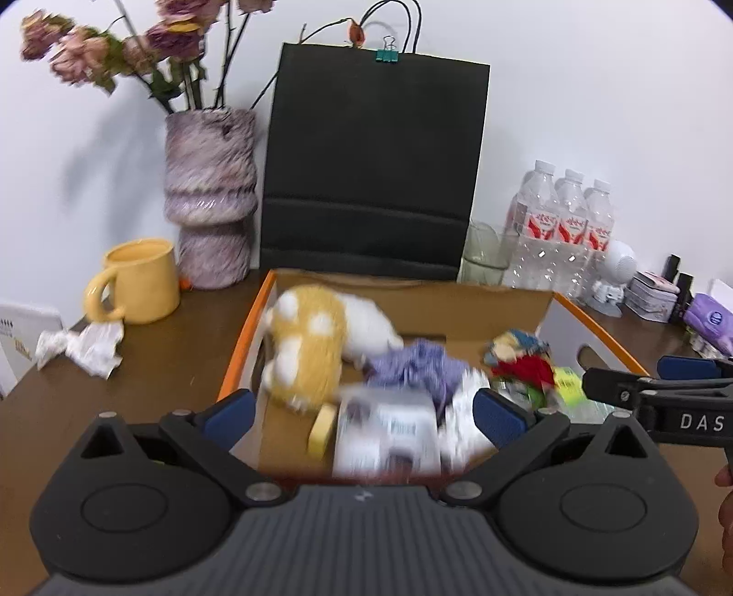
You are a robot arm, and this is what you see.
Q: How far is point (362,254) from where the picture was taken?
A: About 16.7 inches
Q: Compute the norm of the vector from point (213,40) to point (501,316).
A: About 22.8 inches
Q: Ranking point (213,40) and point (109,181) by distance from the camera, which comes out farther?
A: Point (109,181)
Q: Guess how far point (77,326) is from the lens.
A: About 12.3 inches
